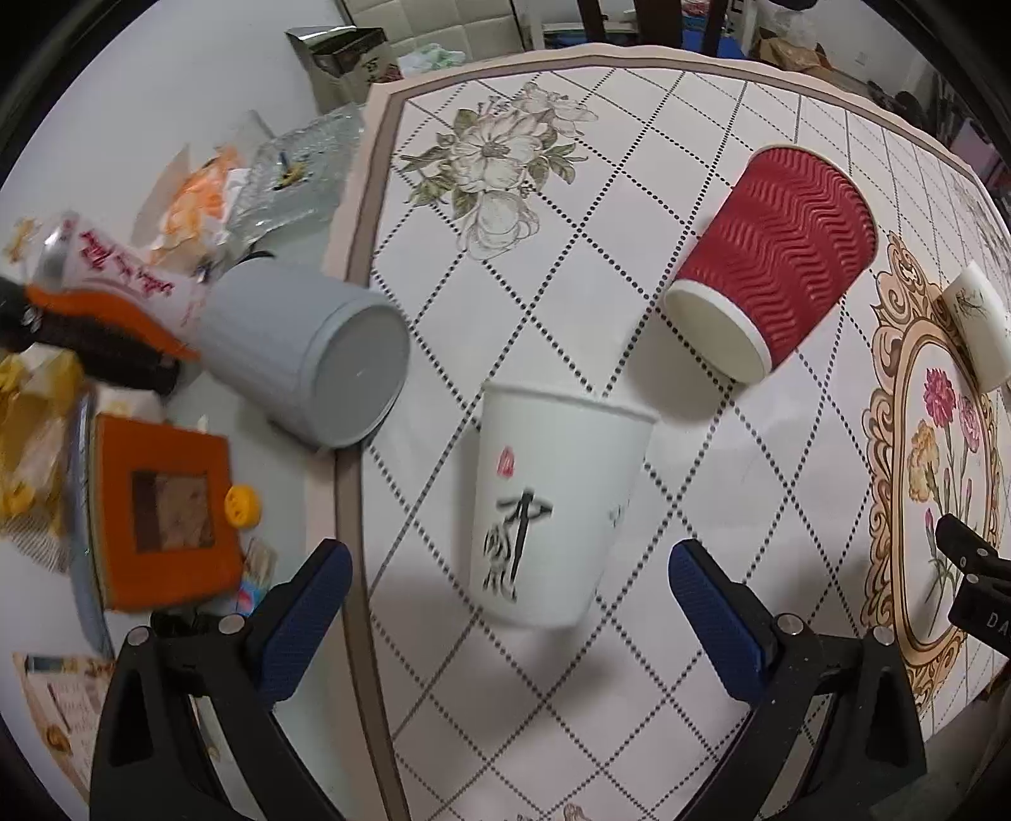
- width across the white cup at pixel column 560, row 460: 0.055 meters.
